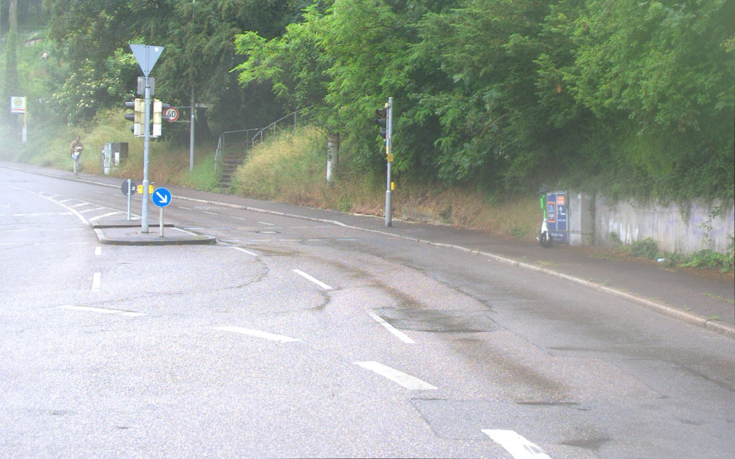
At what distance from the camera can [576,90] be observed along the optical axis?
24.7 metres

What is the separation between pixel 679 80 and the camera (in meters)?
19.0

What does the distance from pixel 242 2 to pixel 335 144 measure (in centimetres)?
1101

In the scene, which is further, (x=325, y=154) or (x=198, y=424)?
(x=325, y=154)

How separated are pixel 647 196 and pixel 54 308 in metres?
12.4

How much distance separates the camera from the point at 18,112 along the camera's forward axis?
2892 inches

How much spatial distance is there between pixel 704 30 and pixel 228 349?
9311 mm

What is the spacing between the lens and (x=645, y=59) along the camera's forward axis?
20638 mm

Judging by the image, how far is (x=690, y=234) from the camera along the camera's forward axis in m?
22.6

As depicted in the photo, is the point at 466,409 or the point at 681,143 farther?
the point at 681,143

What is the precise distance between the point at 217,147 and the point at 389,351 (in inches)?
1679

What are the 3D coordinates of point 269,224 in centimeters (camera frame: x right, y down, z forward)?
(-254, -2, 3500)

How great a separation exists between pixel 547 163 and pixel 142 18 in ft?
91.0

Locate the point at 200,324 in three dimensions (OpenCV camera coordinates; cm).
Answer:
(-181, 109, 1445)

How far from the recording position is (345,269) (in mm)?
22103

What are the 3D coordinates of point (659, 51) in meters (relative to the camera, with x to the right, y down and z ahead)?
(4.57, -2.68, 20.35)

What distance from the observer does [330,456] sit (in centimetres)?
767

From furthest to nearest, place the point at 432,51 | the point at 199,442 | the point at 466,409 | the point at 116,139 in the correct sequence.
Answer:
the point at 116,139 → the point at 432,51 → the point at 466,409 → the point at 199,442

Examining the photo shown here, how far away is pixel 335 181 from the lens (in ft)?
137

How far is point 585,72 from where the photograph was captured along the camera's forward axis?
23.9 meters

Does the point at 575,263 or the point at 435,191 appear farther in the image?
the point at 435,191

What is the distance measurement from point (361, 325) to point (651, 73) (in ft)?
26.3

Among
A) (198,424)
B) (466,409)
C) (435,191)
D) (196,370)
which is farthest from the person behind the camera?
(435,191)
